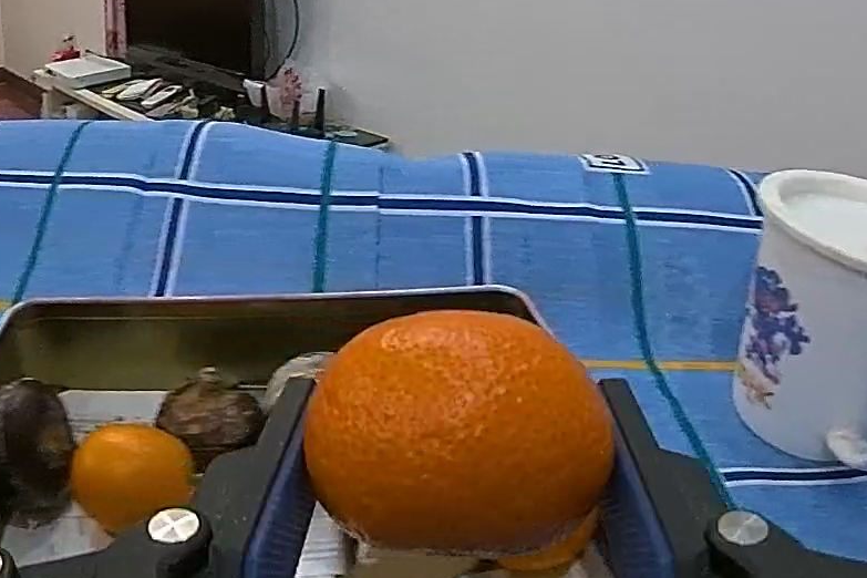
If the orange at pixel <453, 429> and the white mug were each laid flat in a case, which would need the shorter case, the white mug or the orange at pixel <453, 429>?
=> the orange
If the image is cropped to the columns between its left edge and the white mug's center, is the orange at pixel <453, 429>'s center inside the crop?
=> yes
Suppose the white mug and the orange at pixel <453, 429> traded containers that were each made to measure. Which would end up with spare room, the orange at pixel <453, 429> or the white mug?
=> the orange
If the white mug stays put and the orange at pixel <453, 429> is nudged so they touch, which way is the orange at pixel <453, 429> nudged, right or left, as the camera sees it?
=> right
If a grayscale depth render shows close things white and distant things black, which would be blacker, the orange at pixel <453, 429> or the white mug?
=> the white mug
